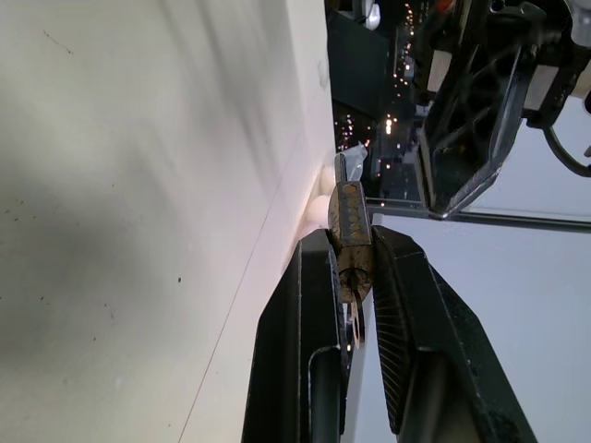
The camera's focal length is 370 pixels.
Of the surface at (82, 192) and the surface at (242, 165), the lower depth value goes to the surface at (82, 192).
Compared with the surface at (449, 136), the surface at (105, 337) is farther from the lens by 3.8 centimetres.
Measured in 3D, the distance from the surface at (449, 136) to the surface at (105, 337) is 17.4 centimetres.
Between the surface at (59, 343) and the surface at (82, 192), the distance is 6.3 centimetres.
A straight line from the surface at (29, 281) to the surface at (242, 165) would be 19.9 centimetres long.
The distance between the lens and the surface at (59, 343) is 14.7 centimetres.
